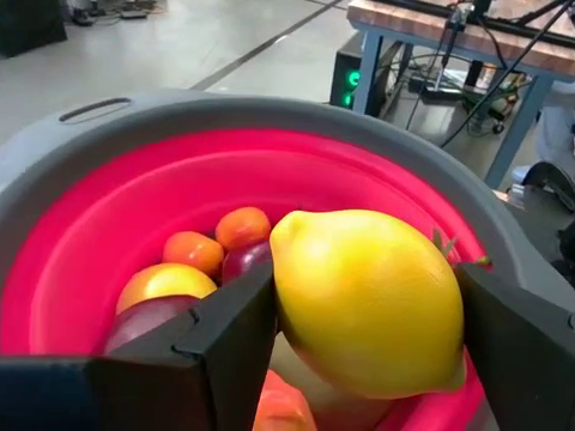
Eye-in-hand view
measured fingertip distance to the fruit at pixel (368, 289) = 0.03 m
